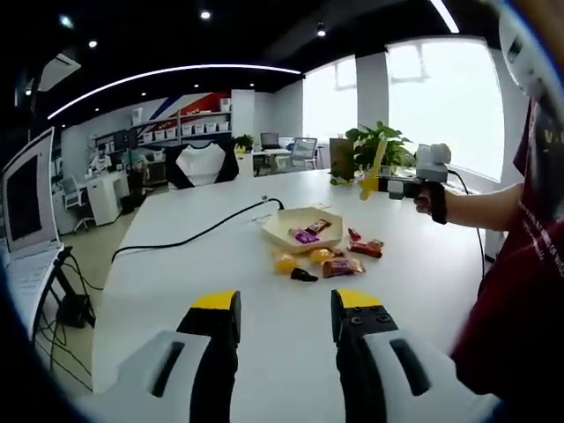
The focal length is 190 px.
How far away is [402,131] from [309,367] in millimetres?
2783

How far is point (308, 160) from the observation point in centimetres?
268.6

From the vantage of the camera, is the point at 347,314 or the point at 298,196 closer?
the point at 347,314

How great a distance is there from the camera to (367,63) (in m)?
2.075

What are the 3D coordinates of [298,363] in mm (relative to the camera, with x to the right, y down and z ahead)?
(13, 192, 171)

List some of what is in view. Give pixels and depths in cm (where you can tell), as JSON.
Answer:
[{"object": "wrapped snack", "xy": [344, 265], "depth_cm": 33.0}, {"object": "laptop", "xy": [26, 203]}, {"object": "potted plant", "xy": [396, 152], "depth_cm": 83.3}, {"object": "black cable", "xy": [189, 238]}, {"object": "white table", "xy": [203, 282], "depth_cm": 30.4}]

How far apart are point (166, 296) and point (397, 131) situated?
1.111 m

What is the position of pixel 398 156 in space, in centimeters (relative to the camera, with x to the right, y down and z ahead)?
(60.4, -28.7, 84.9)

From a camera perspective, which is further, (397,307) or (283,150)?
(283,150)

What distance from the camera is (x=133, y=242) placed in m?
0.399

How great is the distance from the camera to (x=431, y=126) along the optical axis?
166.3 centimetres

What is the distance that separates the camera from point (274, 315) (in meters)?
0.247

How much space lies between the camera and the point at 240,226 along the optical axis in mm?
519

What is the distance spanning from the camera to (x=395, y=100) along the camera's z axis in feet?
6.556

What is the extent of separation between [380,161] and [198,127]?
4.848 m

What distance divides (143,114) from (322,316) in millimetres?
5641

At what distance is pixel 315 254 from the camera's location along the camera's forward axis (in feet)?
1.195

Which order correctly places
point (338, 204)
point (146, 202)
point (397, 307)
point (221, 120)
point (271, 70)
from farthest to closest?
point (221, 120), point (271, 70), point (146, 202), point (338, 204), point (397, 307)
